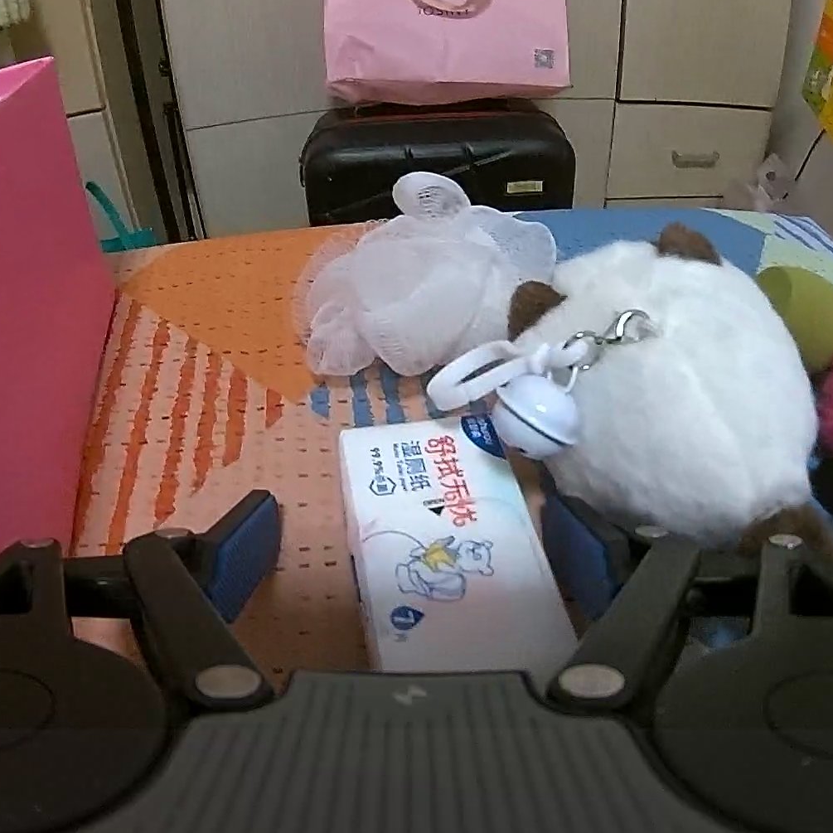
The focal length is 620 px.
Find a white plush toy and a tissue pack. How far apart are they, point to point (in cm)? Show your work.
White plush toy: at (672, 386), depth ≈ 11.9 cm
Tissue pack: at (447, 539), depth ≈ 13.7 cm
Difference in the image plane ≈ 5.7 cm
Depth difference = 13.7 - 11.9 = 1.8 cm
Total distance = √(difference in the image plane² + depth difference²) = √(5.7² + 1.8²) = 6.0 cm
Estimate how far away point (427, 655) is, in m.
0.115
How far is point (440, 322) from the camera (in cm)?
17.0
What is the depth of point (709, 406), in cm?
11.6
